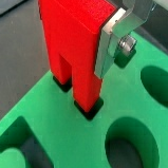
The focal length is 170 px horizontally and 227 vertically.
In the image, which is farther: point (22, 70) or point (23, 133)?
point (22, 70)

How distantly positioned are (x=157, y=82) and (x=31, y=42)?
8.54 inches

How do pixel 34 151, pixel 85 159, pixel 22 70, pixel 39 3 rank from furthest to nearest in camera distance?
pixel 22 70 → pixel 34 151 → pixel 85 159 → pixel 39 3

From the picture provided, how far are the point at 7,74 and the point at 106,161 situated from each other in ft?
0.637

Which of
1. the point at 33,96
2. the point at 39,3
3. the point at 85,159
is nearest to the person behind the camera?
the point at 39,3

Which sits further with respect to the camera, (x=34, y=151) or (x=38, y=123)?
(x=34, y=151)

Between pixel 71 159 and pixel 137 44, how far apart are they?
0.479ft

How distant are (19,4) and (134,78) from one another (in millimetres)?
276

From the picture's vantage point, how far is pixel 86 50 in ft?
0.412

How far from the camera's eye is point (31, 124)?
0.184 metres

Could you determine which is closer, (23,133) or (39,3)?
(39,3)

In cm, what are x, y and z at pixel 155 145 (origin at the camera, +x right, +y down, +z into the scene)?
(7.3, 4.7, 18.1)

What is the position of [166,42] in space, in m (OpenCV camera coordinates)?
(0.140, -0.054, 0.295)

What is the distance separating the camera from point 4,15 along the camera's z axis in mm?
332

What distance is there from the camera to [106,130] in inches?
7.25

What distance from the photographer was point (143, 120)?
19.0 centimetres

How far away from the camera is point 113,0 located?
35.3 centimetres

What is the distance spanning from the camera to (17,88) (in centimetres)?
26.0

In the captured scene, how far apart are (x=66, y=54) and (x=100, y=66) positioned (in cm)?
3.9

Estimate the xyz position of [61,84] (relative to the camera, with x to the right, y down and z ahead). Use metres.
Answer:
(-0.028, 0.000, 0.204)

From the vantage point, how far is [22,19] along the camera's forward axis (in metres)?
0.326

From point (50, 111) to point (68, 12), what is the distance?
102 millimetres

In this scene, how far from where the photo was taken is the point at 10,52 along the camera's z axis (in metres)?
0.290
